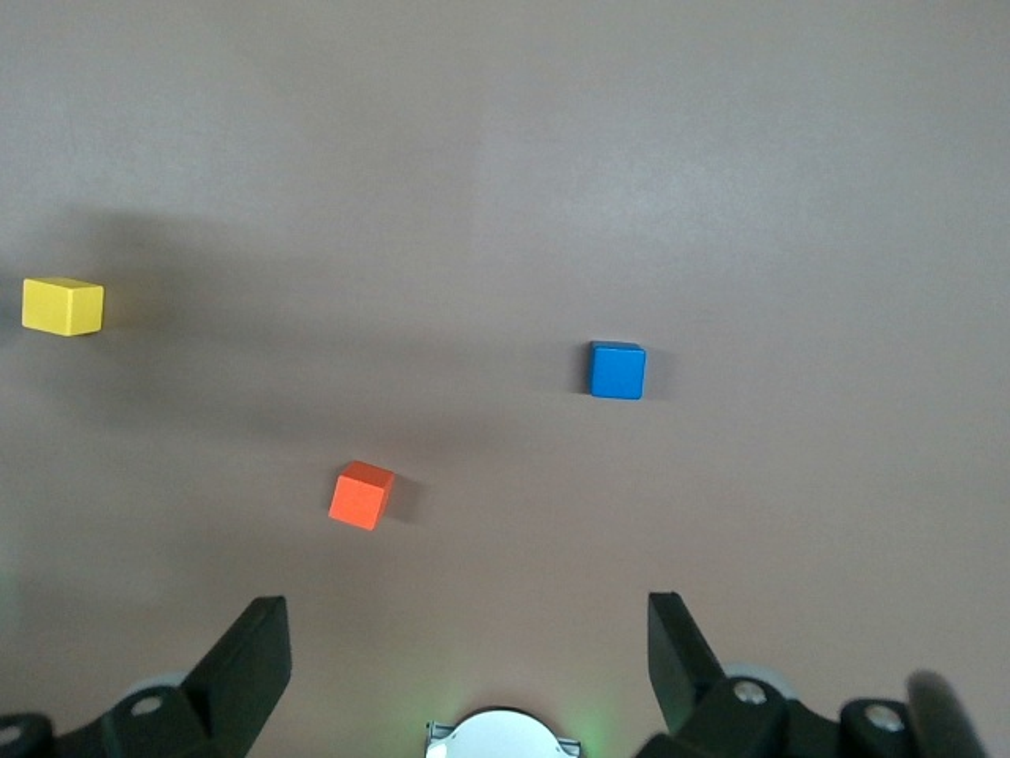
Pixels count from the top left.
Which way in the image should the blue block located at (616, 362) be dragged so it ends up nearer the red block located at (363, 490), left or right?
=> left
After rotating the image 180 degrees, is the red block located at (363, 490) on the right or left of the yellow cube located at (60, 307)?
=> left
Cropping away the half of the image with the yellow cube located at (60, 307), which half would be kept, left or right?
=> right
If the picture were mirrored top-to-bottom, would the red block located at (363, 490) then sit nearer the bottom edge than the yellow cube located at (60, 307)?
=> no
